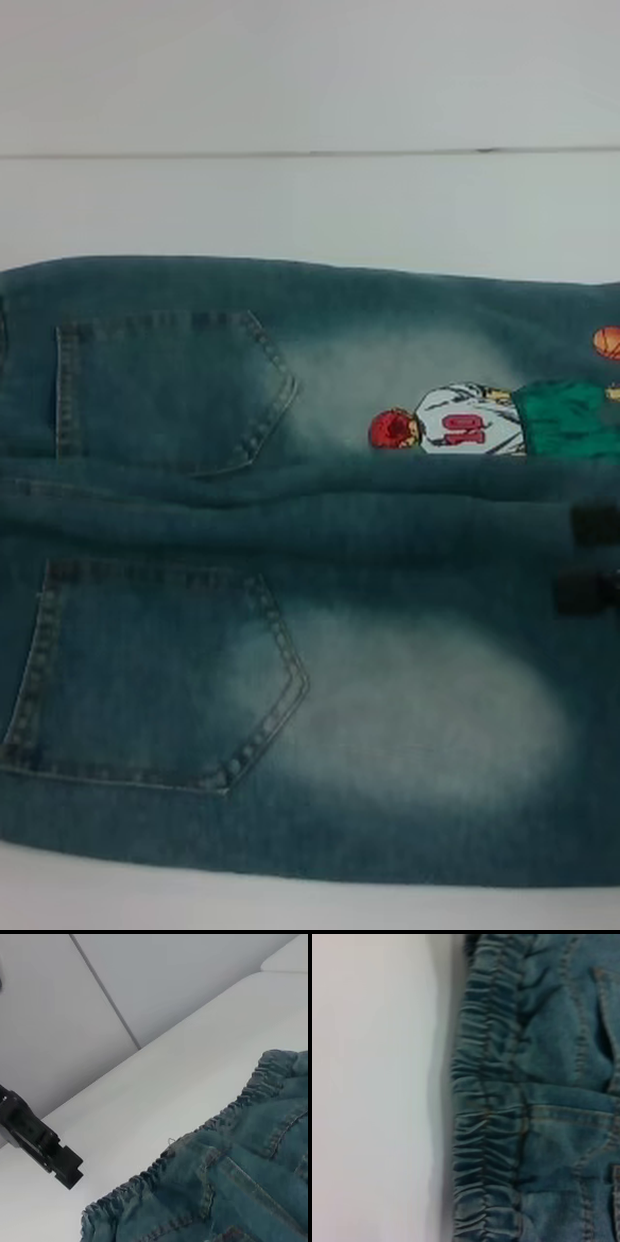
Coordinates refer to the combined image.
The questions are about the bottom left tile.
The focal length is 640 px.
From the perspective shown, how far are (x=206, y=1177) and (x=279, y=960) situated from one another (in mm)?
480

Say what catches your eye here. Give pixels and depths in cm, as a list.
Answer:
- waist (144, 1187): 54.5 cm

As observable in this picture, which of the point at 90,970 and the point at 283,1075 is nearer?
the point at 283,1075

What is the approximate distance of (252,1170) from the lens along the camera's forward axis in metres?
0.481

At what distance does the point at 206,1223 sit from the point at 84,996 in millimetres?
439

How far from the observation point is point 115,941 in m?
0.825

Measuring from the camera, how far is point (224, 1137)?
0.534 m

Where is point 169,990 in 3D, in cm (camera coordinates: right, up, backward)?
(2.1, 13.2, -87.7)

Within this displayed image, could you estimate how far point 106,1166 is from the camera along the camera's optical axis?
2.094 ft

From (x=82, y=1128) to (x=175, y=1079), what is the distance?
12.4cm

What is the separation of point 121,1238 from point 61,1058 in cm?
38.9

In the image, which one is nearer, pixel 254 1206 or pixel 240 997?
pixel 254 1206

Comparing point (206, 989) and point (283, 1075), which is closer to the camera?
point (283, 1075)

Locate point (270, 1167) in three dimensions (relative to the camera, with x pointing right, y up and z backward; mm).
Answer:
(86, -58, -476)

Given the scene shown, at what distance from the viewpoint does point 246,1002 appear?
0.823 m

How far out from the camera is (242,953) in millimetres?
901

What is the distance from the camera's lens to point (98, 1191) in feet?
1.977

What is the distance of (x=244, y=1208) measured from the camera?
452 mm
